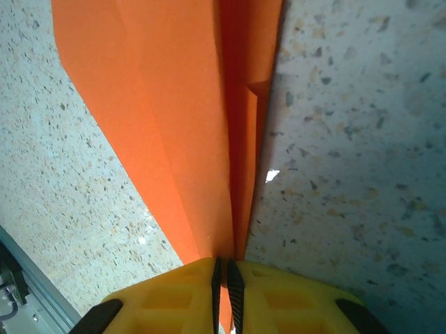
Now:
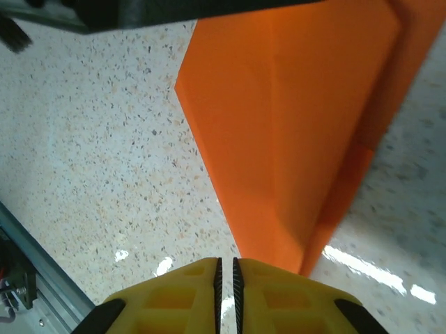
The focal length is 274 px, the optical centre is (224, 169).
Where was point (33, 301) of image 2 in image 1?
[26, 297]
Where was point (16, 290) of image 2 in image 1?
[8, 287]
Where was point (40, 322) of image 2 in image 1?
[34, 317]
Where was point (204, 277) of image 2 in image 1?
on the gripper
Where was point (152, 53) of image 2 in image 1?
[33, 0]
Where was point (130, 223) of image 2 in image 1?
[71, 216]
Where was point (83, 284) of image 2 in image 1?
[55, 281]
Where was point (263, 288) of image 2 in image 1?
on the gripper
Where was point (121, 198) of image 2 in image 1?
[57, 189]
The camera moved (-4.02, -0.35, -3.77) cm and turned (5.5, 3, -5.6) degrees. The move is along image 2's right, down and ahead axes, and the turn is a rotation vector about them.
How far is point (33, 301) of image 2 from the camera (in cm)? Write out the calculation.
In image 1: (26, 297)
Lens distortion: small
Without the rotation = (26, 297) rotated by (-5.5, -3, 5.6) degrees = (-22, 314)
Disparity in x = -22 - 33 = -55 px
Pixels from centre = -22 - 224 = -246 px
Depth = (focal length * move right - pixels from centre * move ahead) / disparity = (274 * (-4.02) - (-246) * (-3.77)) / (-55) = (-1101.48 - 927.42) / (-55) = -2028.9 / (-55) = 36.9 cm
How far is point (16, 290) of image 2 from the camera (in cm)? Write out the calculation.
In image 1: (8, 287)
Lens distortion: small
Without the rotation = (8, 287) rotated by (-5.5, -3, 5.6) degrees = (-40, 301)
Disparity in x = -40 - 16 = -56 px
Pixels from centre = -40 - 224 = -264 px
Depth = (focal length * move right - pixels from centre * move ahead) / disparity = (274 * (-4.02) - (-264) * (-3.77)) / (-56) = (-1101.48 - 995.28) / (-56) = -2096.76 / (-56) = 37.4 cm
